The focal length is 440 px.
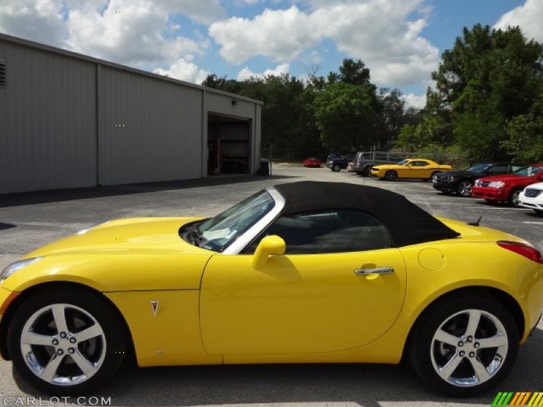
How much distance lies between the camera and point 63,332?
2706 millimetres

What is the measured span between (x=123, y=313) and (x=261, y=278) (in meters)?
0.86

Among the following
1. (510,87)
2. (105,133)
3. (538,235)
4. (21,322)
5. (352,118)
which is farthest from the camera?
(352,118)

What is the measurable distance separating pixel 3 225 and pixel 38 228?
891 mm

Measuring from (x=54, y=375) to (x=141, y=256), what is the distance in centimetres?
89

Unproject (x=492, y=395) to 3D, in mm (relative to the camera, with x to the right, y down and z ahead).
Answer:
(1427, 1237, 2894)

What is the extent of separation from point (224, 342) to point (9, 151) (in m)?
15.1

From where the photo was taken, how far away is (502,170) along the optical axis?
59.7 ft

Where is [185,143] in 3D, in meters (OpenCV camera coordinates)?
(-4.88, -3.42, 25.24)

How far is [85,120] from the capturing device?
18.0m

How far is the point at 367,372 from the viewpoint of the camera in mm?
3166

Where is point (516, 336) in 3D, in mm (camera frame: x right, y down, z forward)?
(1571, 852, 2880)

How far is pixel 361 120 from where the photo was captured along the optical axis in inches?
2341

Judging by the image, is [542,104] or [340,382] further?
[542,104]

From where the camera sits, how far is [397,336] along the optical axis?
9.29ft

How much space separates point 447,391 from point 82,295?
2.35 meters

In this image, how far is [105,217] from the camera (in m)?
10.3

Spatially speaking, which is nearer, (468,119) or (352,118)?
(468,119)

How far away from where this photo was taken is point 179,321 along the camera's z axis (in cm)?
270

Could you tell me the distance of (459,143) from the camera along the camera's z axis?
1154 inches

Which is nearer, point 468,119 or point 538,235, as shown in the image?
point 538,235

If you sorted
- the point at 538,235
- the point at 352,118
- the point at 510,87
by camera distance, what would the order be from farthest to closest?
the point at 352,118
the point at 510,87
the point at 538,235

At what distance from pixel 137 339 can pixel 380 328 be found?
151 cm
